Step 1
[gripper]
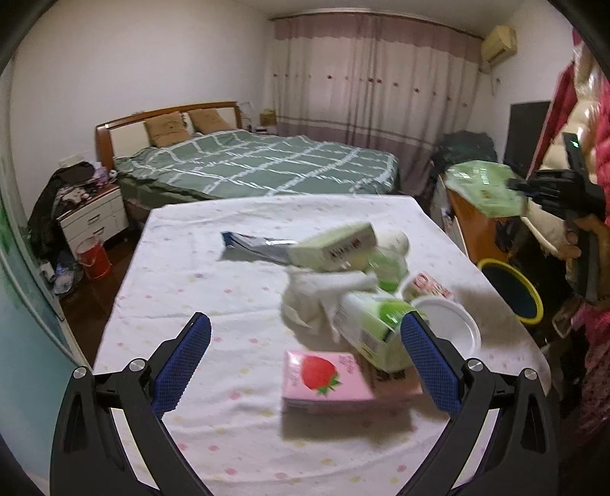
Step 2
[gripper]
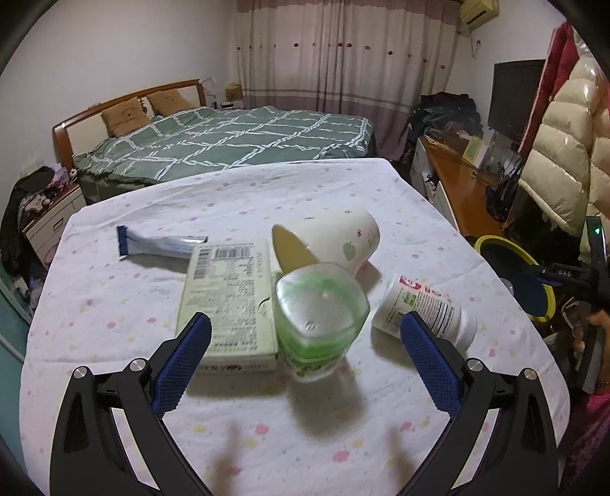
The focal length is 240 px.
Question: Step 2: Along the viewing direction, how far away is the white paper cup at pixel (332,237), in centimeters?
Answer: 19.1 centimeters

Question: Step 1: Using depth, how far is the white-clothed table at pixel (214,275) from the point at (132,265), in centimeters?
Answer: 16.5 centimeters

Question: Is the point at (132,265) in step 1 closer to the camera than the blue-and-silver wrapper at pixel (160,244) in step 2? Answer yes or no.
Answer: no

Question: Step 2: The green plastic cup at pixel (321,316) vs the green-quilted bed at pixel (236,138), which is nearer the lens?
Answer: the green plastic cup

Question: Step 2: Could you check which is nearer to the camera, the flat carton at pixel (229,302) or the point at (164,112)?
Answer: the flat carton at pixel (229,302)

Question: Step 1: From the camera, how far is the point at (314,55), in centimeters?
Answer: 240.2 centimeters

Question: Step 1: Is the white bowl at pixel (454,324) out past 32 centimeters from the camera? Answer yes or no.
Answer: no

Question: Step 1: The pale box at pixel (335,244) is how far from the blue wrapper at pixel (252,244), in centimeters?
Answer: 15.5 centimeters

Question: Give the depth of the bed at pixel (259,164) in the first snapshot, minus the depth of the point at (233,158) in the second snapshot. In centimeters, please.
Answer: 49.0 centimeters

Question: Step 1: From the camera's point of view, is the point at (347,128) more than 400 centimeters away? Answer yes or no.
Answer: no

